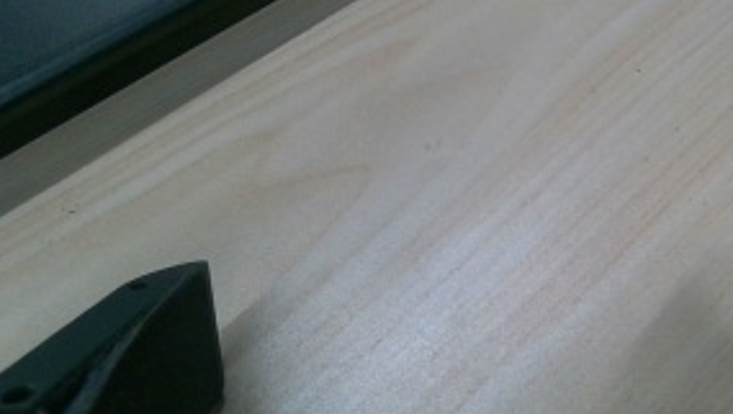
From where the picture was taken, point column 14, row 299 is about 13 centimeters away.
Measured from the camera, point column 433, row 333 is 11 centimeters away.
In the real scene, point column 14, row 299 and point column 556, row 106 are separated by 13 centimeters, point to point.
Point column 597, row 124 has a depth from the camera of 14 centimeters.
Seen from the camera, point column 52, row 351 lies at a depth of 7 centimeters.
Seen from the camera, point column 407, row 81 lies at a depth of 15 centimeters.
